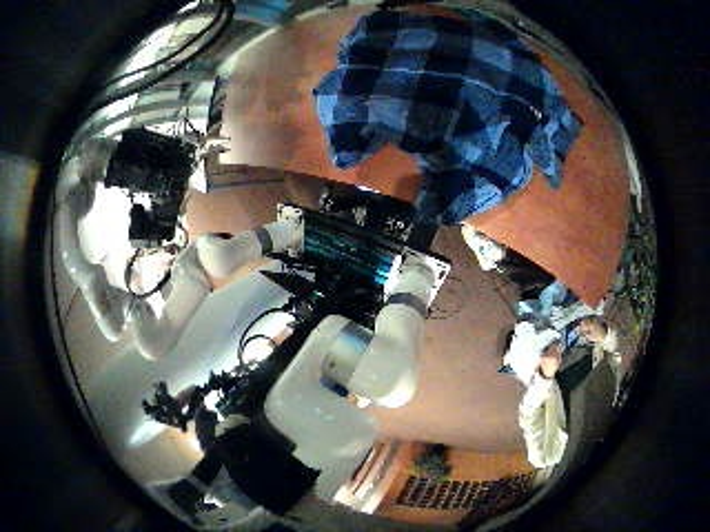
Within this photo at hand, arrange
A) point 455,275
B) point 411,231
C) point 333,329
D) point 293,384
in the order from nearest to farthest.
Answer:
point 293,384
point 333,329
point 411,231
point 455,275

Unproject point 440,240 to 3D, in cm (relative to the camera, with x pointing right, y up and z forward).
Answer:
(57.9, 13.6, 97.8)

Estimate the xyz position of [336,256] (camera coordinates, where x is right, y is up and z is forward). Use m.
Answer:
(-0.042, 0.019, 0.546)

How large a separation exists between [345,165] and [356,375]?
1.354ft

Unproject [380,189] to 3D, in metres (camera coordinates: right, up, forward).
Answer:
(0.069, 0.158, 0.346)

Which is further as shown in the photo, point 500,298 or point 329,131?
point 500,298

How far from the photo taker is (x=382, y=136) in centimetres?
28.9

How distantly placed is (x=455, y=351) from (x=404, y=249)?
53.78 inches

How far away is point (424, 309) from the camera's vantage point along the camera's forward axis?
0.309m

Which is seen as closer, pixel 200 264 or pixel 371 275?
pixel 200 264

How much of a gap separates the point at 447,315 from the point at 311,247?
1130 mm

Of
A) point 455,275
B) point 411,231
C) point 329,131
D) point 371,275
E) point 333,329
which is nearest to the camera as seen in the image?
point 333,329

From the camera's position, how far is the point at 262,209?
5.561 ft

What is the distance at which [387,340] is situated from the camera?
0.224 metres

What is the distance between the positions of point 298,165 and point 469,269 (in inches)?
43.37

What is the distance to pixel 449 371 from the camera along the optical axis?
4.269ft

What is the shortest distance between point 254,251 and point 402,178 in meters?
0.423

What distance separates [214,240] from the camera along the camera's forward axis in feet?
1.209

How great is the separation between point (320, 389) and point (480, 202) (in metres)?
0.399

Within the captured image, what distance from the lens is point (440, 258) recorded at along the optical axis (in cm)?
39.3

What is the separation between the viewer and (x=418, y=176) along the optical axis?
11.67 inches

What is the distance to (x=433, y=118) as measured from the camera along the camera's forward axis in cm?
22.8

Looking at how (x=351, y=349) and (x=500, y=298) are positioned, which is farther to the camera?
(x=500, y=298)
